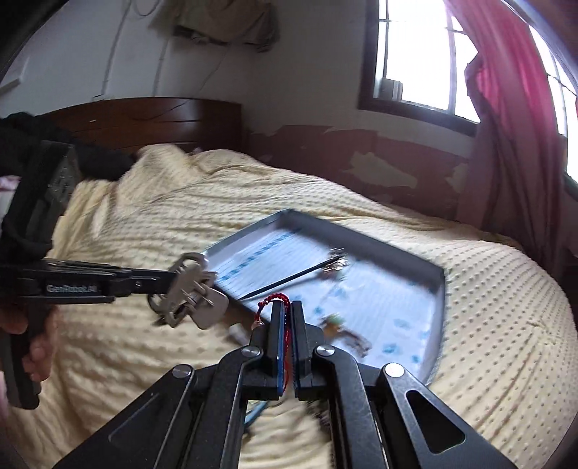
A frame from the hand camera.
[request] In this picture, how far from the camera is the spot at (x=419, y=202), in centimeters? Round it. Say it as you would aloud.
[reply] ninety-three centimetres
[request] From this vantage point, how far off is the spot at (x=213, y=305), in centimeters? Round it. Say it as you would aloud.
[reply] seventeen centimetres
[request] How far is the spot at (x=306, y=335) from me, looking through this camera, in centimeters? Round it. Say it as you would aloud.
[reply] nine centimetres
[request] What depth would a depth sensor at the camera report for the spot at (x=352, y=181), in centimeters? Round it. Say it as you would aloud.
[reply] one hundred fourteen centimetres
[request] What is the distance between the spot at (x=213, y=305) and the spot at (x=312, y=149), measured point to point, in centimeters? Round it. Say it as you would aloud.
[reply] one hundred twenty-five centimetres
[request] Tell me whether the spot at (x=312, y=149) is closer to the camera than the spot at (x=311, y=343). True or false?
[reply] false
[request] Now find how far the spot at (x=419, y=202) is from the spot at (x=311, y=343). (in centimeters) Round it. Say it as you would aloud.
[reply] one hundred ten centimetres
